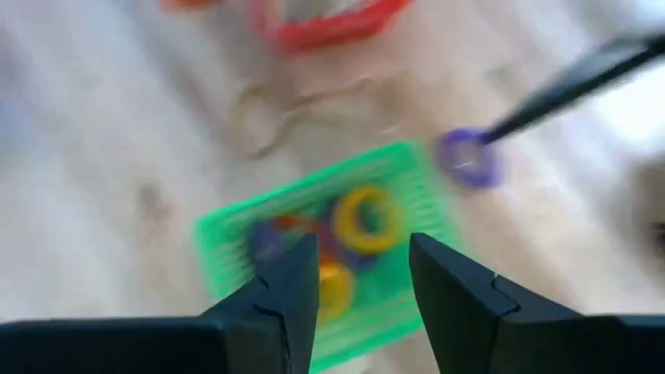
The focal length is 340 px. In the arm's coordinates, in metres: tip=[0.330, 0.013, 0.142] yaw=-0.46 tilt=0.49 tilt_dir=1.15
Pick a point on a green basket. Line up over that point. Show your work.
Green basket: at (328, 249)
Where the gripper would land: (357, 236)
Gap right in the image ~ -0.022 m
Gap up in the image ~ -0.010 m
Image right, in the arm's axes = (cos(yaw), sin(yaw)) = (cos(-0.46), sin(-0.46)) = (0.896, -0.444)
Image up, in the arm's axes = (-sin(yaw), cos(yaw)) = (0.444, 0.896)
Move = gap right * image right + gap up * image up = -0.022 * (0.896, -0.444) + (-0.010) * (0.444, 0.896) = (-0.024, 0.001) m
New position = tip + move = (0.330, 0.013) + (-0.024, 0.001) = (0.306, 0.014) m
Length of the move = sqrt((-0.024)**2 + 0.001**2) = 0.024 m
Lined up before moving (within 0.02 m)? 0.024 >= 0.02, so no
